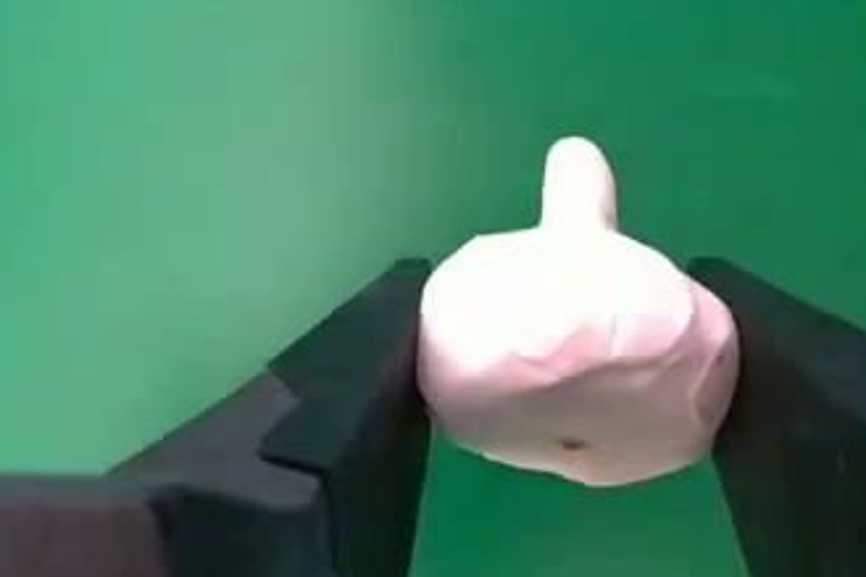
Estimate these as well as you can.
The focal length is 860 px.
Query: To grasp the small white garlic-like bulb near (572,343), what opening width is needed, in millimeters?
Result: 34 mm
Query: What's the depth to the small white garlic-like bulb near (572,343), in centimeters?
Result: 8.2 cm
